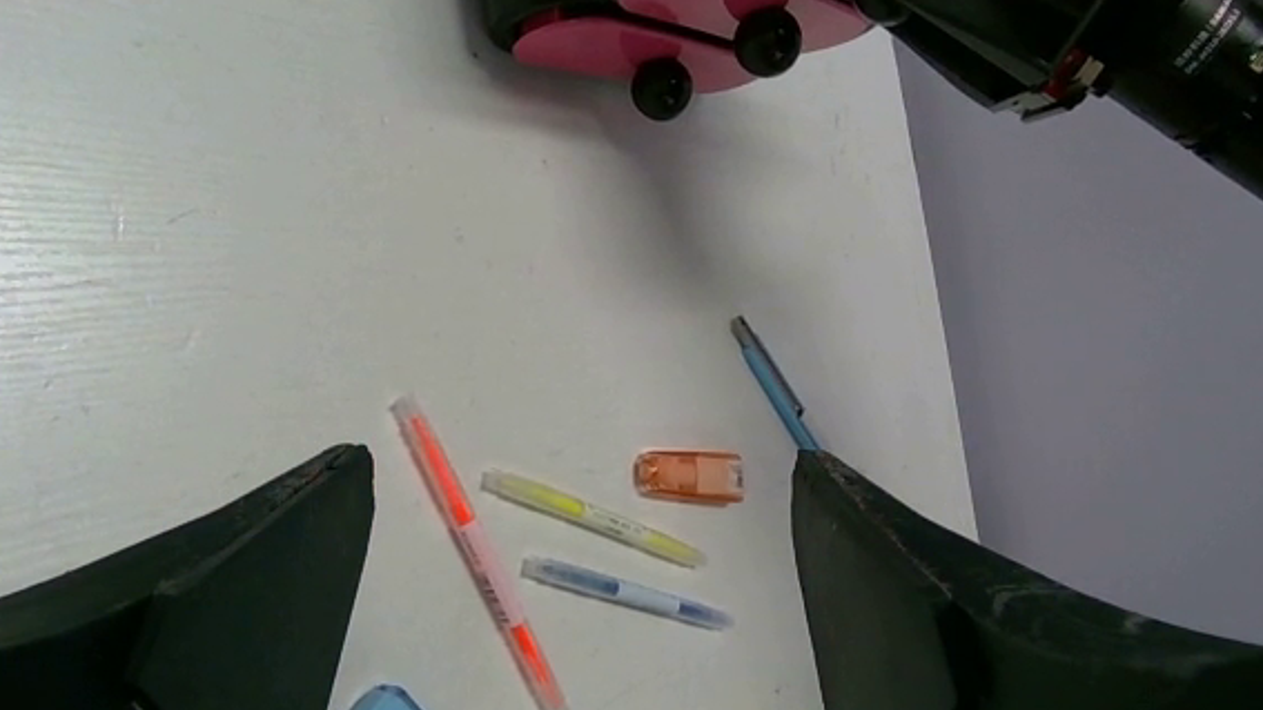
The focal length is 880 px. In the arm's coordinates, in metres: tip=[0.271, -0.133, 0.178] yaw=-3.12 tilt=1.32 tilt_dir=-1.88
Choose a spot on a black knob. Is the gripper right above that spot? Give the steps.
Black knob: pixel (662, 87)
Where the gripper would land: (142, 523)
Gap right in the picture ≈ 0.189 m
Gap up in the picture ≈ 0.217 m
Picture right, in the arm's axes = (cos(yaw), sin(yaw)) = (cos(-3.12), sin(-3.12)) = (-1.000, -0.022)
Picture up, in the arm's axes = (-sin(yaw), cos(yaw)) = (0.022, -1.000)
Move = gap right × picture right + gap up × picture up = 0.189 × (-1.000, -0.022) + 0.217 × (0.022, -1.000) = (-0.184, -0.221) m
New position = tip + move = (0.271, -0.133) + (-0.184, -0.221) = (0.087, -0.354) m
Distance to move = √((-0.184)² + (-0.221)²) = 0.288 m
Lined up (within 0.02 m)? 0.288 ≥ 0.02, so no
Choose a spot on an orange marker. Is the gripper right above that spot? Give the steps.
Orange marker: pixel (500, 588)
Where the gripper would land: (142, 523)
Gap right in the picture ≈ 0.135 m
Gap up in the picture ≈ -0.015 m
Picture right, in the arm's axes = (cos(yaw), sin(yaw)) = (cos(-3.12), sin(-3.12)) = (-1.000, -0.022)
Picture up, in the arm's axes = (-sin(yaw), cos(yaw)) = (0.022, -1.000)
Move = gap right × picture right + gap up × picture up = 0.135 × (-1.000, -0.022) + (-0.015) × (0.022, -1.000) = (-0.135, 0.012) m
New position = tip + move = (0.271, -0.133) + (-0.135, 0.012) = (0.136, -0.121) m
Distance to move = √((-0.135)² + 0.012²) = 0.136 m
Lined up (within 0.02 m)? 0.136 ≥ 0.02, so no
